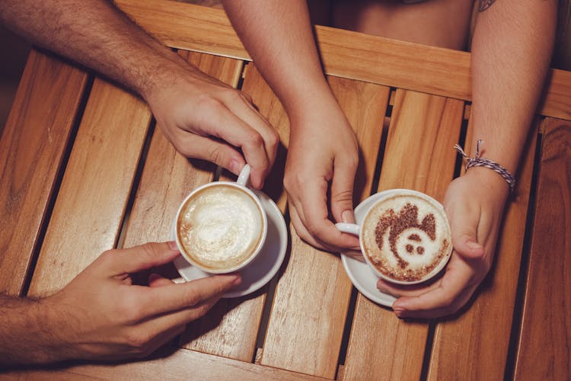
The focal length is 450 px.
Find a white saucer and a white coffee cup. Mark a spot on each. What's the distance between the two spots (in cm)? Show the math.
White saucer: pixel (361, 267), depth ≈ 46.9 cm
White coffee cup: pixel (403, 236), depth ≈ 43.2 cm
Difference across the image ≈ 5.0 cm
Depth difference = 46.9 - 43.2 = 3.7 cm
Distance = √(difference across the image² + depth difference²) = √(5.0² + 3.7²) = 6.2 cm
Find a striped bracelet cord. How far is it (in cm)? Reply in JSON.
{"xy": [486, 164], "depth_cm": 46.7}
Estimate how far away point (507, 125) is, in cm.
47.4
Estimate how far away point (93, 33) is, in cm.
52.1
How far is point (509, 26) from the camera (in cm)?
49.8
